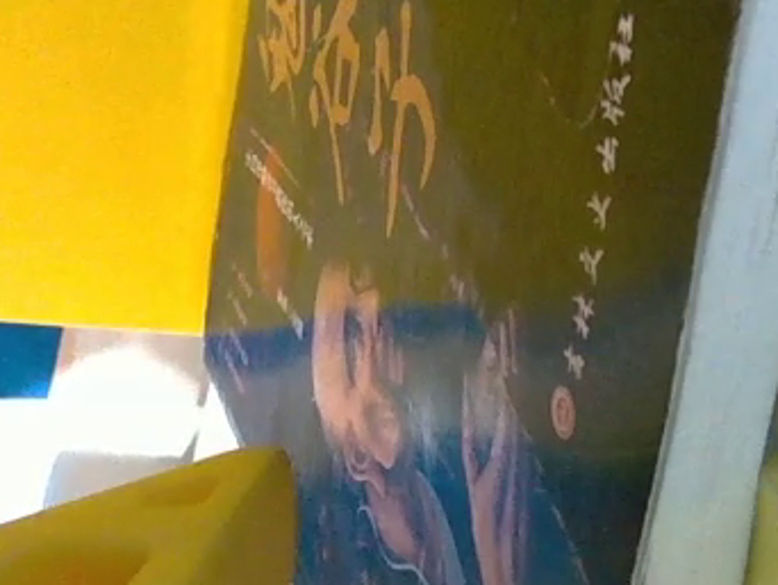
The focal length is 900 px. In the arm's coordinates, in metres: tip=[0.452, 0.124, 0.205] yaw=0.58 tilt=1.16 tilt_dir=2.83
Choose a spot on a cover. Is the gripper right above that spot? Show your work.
Cover: at (485, 71)
Going straight down, the gripper lands at: (554, 492)
Error right in the picture ≈ -0.006 m
Error up in the picture ≈ 0.052 m
Picture right, in the arm's axes = (cos(yaw), sin(yaw)) = (cos(0.58), sin(0.58)) = (0.836, 0.548)
Picture up, in the arm's axes = (-sin(yaw), cos(yaw)) = (-0.548, 0.836)
Move = error right × picture right + error up × picture up = -0.006 × (0.836, 0.548) + 0.052 × (-0.548, 0.836) = (-0.034, 0.040) m
Target = tip + move = (0.452, 0.124) + (-0.034, 0.040) = (0.418, 0.164) m
Distance to move = √((-0.034)² + 0.040²) = 0.052 m
Lined up (within 0.02 m)? 0.052 ≥ 0.02, so no
